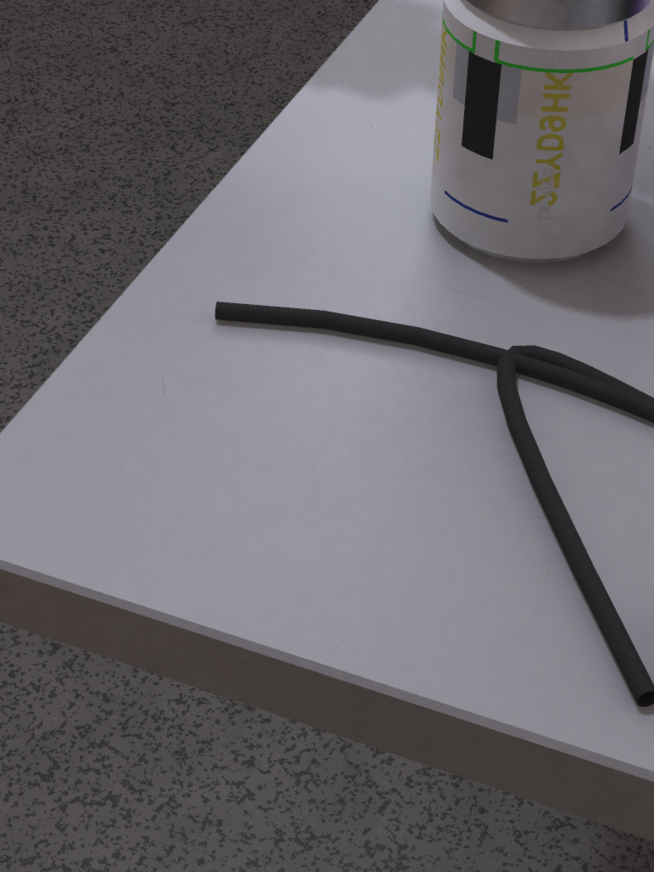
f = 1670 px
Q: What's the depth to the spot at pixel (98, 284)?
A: About 1.925 m
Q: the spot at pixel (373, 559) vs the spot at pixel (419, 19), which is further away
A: The spot at pixel (419, 19)
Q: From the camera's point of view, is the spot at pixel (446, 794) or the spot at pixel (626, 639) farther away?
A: The spot at pixel (446, 794)
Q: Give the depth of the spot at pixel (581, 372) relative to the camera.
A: About 0.602 m
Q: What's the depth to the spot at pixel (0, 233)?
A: About 2.001 m
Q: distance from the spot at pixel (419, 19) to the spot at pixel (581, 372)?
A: About 0.290 m
